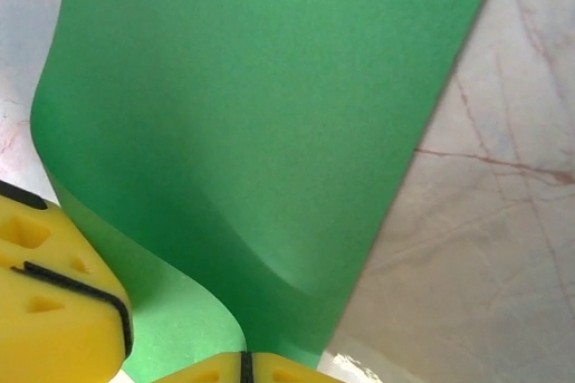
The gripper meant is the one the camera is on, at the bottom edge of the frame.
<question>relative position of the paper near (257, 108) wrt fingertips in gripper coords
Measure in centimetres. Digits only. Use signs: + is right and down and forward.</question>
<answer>(+0.2, -5.2, +2.0)</answer>
